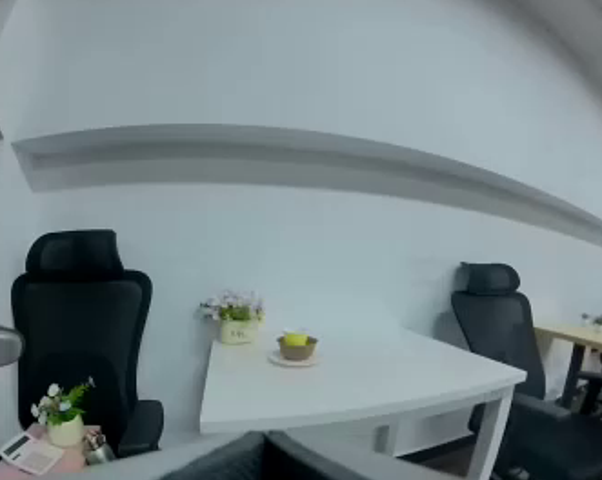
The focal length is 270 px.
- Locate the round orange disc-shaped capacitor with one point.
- I don't see the round orange disc-shaped capacitor anywhere in the frame.
- Estimate the distance between the camera and the spot at (350,68). Tell me briefly.
- 104.4 cm or so.
